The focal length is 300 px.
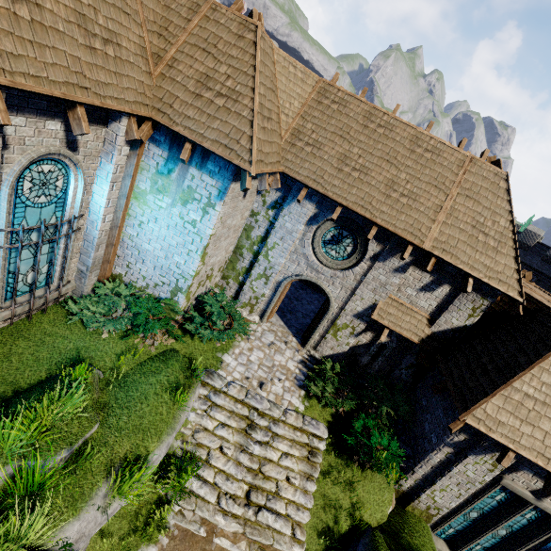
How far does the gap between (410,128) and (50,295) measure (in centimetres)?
1244

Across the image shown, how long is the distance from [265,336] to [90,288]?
6333 mm

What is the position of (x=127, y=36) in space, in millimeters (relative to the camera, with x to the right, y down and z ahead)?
(-3408, -5532, 6822)

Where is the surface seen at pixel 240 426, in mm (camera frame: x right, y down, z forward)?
(-1053, 4569, 9311)

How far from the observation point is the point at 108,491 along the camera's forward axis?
6254mm

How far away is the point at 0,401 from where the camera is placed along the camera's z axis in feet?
20.9

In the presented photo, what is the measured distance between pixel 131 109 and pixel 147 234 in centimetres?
361

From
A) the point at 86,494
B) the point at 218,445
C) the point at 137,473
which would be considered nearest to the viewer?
the point at 86,494

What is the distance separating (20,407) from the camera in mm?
5687

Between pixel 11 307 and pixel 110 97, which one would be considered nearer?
pixel 110 97

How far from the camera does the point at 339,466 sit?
388 inches

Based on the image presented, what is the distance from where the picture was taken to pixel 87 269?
29.1ft

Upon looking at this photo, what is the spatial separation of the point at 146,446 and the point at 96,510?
1.42 meters

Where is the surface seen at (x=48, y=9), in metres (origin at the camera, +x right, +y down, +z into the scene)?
(-3.92, -4.60, 5.10)

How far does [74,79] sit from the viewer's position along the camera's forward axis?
219 inches

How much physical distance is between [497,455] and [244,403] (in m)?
7.37

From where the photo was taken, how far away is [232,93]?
7.67m

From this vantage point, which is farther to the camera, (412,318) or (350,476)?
(412,318)

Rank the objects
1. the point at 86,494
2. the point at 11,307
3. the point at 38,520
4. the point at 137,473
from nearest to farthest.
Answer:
the point at 38,520
the point at 86,494
the point at 137,473
the point at 11,307

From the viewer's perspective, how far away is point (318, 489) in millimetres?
9376

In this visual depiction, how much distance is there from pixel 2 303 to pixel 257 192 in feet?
25.9

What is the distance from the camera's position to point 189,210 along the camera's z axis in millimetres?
8706
